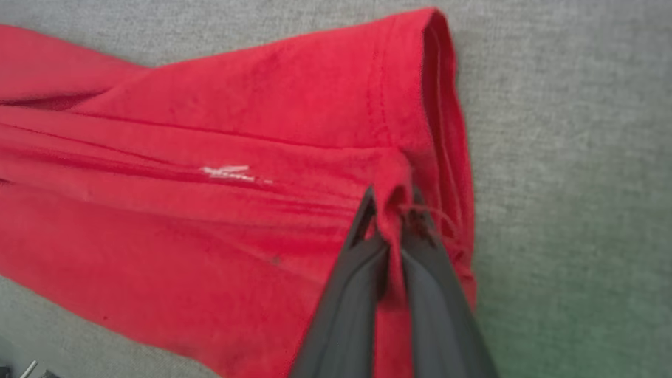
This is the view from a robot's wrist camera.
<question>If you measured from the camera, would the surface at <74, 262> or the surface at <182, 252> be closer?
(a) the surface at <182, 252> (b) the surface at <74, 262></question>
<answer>a</answer>
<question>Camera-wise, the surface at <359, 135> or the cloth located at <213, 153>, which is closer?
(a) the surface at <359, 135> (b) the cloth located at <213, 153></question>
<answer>a</answer>
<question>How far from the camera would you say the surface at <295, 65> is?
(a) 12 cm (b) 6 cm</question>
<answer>a</answer>
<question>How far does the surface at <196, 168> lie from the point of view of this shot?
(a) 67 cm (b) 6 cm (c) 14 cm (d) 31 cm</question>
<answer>c</answer>
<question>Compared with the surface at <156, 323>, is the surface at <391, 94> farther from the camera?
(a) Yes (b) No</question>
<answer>b</answer>
